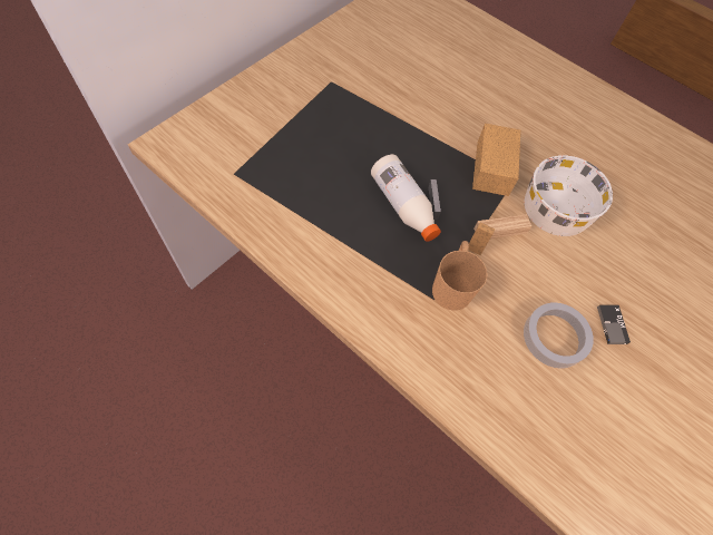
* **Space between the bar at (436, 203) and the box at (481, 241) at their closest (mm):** 69 millimetres
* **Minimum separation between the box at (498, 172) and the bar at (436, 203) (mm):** 72 millimetres
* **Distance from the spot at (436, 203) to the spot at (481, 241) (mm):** 108 millimetres
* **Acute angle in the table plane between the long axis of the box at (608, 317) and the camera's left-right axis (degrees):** 88 degrees
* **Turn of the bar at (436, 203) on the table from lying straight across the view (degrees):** 88 degrees
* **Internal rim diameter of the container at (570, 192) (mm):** 129 millimetres
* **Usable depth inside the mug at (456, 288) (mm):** 65 millimetres
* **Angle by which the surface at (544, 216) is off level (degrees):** 84 degrees
